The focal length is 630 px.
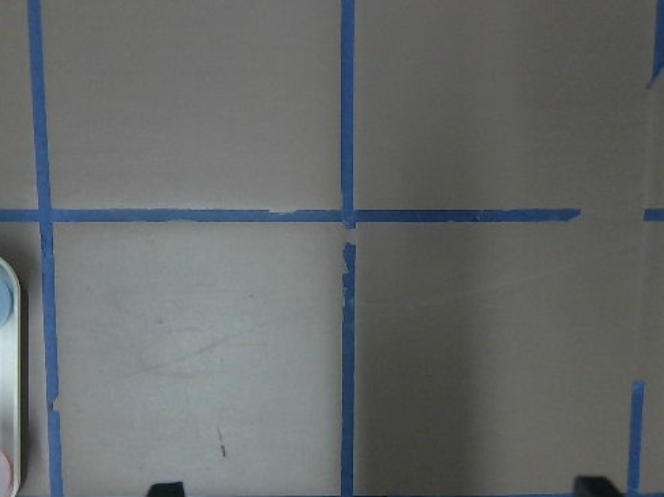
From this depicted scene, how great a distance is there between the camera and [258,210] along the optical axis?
1.654 ft

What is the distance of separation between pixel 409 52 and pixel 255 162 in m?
0.15

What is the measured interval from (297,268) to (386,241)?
75 millimetres

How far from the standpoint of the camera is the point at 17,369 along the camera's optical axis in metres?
0.50

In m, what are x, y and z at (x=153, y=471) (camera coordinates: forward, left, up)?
(0.520, 0.149, -0.186)

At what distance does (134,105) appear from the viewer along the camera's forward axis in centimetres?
49.5

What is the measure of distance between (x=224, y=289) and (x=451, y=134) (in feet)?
0.72

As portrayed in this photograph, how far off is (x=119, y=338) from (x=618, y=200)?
417mm

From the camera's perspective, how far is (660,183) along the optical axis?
0.51 meters

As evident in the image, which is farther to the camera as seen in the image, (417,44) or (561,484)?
(561,484)

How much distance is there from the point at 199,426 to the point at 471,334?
0.24 metres

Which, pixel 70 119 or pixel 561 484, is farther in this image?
pixel 561 484

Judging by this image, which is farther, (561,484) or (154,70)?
(561,484)

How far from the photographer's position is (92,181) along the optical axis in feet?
1.64

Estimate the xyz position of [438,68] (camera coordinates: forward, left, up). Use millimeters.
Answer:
(498, -83, 140)

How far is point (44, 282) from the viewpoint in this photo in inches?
19.89

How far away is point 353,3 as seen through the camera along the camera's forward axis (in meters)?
0.49

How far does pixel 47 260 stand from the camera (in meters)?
0.50

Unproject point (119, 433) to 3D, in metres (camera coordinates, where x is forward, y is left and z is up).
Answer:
(0.517, 0.176, -0.153)

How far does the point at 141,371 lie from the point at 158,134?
0.629ft

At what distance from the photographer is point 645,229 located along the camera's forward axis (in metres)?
0.51
